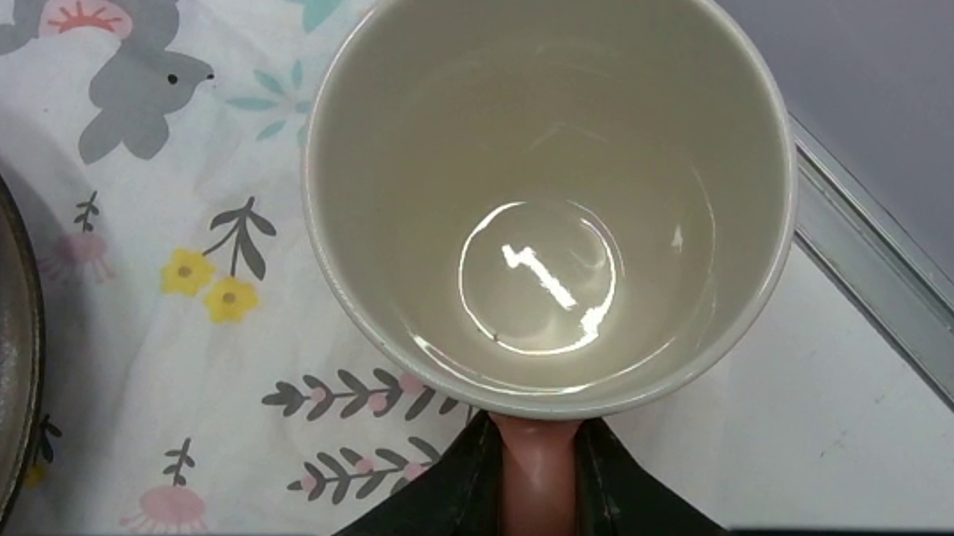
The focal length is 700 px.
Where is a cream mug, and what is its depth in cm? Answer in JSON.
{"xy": [549, 153], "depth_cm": 14.5}
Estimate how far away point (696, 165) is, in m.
0.130
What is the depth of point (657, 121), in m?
0.132
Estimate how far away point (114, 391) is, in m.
0.193
